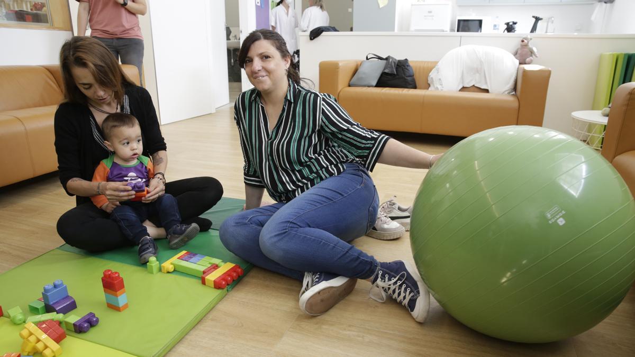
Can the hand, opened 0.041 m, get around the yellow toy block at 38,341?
No
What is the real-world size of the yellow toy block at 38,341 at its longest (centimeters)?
My estimate is 12.9 cm.
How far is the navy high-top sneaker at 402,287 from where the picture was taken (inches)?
71.6 in or so.
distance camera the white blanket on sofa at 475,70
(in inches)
168.9 in, roughly.
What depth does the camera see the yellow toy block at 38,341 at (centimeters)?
160.3 cm, roughly.
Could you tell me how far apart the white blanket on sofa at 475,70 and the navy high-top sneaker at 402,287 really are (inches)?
Roughly 114.1 in.
